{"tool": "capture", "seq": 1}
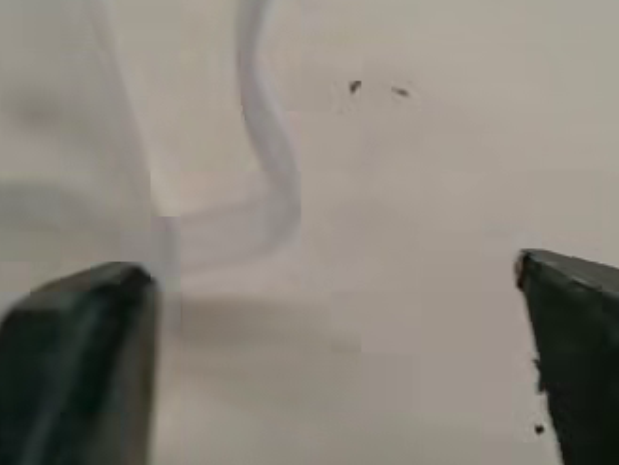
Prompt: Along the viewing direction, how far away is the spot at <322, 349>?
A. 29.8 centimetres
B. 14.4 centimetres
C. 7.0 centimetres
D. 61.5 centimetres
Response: B

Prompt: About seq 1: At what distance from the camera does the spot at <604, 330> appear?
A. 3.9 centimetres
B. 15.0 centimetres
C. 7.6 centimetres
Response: C

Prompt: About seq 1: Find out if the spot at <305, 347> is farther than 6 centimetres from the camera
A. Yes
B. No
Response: A

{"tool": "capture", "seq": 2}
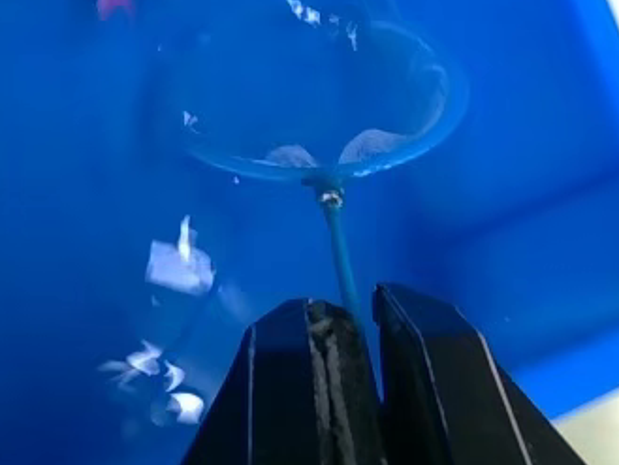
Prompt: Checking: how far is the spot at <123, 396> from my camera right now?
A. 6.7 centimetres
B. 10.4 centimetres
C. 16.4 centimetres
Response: C

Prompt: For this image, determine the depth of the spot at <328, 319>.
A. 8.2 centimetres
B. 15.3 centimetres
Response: A

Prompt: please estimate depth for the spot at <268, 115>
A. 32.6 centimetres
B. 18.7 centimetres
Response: B

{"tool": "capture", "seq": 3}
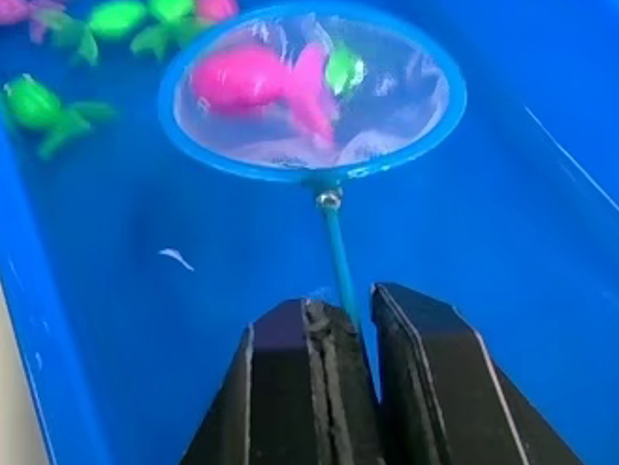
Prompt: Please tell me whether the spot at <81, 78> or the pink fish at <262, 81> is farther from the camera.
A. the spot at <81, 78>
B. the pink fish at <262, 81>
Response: A

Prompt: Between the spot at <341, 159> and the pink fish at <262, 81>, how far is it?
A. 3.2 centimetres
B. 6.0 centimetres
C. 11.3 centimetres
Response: A

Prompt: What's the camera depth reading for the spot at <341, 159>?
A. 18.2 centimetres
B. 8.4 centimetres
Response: A

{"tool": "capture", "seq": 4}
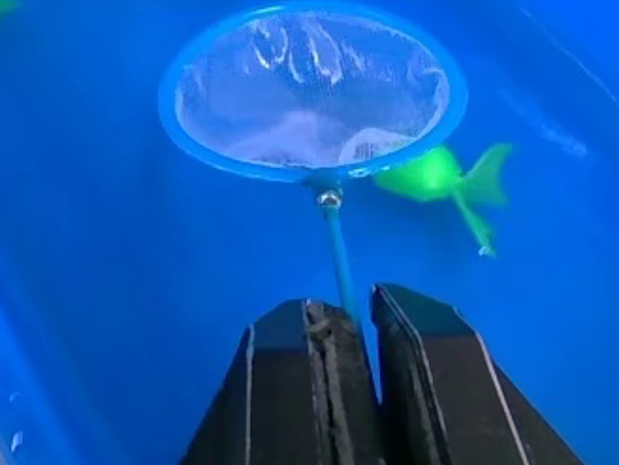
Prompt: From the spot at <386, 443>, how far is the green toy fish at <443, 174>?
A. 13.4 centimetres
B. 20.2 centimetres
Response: A

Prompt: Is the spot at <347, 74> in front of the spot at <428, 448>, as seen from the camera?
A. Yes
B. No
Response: B

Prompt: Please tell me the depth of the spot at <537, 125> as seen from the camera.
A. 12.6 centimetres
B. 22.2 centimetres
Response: B

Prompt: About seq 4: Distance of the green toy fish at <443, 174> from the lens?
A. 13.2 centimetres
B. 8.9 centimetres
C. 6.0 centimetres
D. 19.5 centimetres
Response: D

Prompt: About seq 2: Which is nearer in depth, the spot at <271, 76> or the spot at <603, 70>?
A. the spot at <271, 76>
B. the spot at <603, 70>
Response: B

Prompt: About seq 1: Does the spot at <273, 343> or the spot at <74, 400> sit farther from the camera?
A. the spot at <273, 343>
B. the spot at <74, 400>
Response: A

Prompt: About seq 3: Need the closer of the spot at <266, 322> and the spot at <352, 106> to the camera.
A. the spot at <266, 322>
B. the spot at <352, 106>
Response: A

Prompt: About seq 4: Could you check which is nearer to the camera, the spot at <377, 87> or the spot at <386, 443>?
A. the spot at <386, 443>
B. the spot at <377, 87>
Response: A

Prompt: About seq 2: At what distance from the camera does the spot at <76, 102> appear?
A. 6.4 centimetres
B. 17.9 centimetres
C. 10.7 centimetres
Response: B

